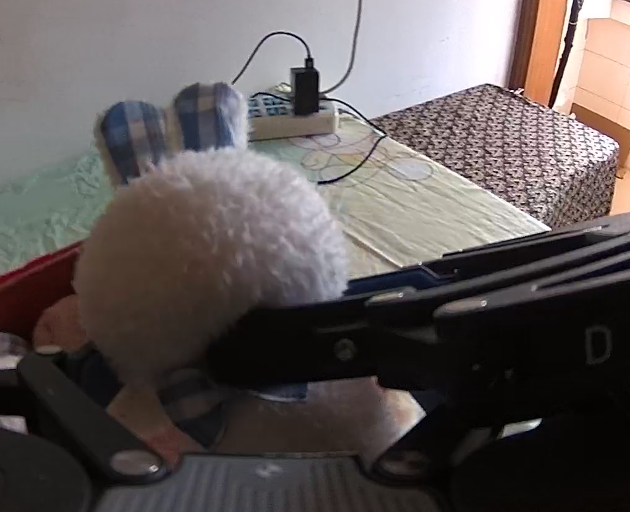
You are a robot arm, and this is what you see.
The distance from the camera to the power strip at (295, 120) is 674 mm.
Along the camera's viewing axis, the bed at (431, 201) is 574 mm out.
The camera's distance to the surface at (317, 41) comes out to 825 mm.
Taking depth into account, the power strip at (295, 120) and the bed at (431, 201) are 244 mm apart.
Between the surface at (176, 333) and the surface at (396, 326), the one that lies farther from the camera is the surface at (176, 333).
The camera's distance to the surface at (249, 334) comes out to 105 mm.
